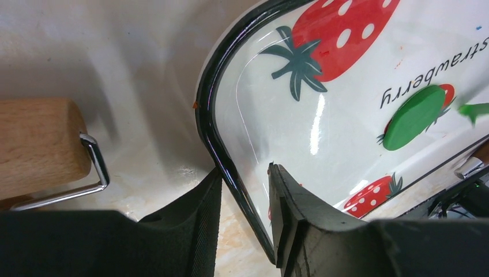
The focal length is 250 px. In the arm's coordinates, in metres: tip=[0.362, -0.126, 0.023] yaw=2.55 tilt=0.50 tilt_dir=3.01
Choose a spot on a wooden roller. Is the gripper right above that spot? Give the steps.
Wooden roller: at (45, 158)
Spot straight below the gripper: (244, 164)
Offset right in the picture ≈ -0.076 m
Offset up in the picture ≈ 0.059 m
Picture right, in the arm's axes = (cos(yaw), sin(yaw)) = (cos(2.55), sin(2.55)) = (-0.830, 0.558)
Picture up, in the arm's axes = (-sin(yaw), cos(yaw)) = (-0.558, -0.830)
Move = offset right · picture right + offset up · picture up = -0.076 · (-0.830, 0.558) + 0.059 · (-0.558, -0.830) = (0.030, -0.091) m
Goal = tip + move = (0.362, -0.126) + (0.030, -0.091) = (0.392, -0.217) m
Length of the move = √(0.030² + (-0.091)²) = 0.096 m
Lined up (within 0.02 m)? 0.096 ≥ 0.02, so no
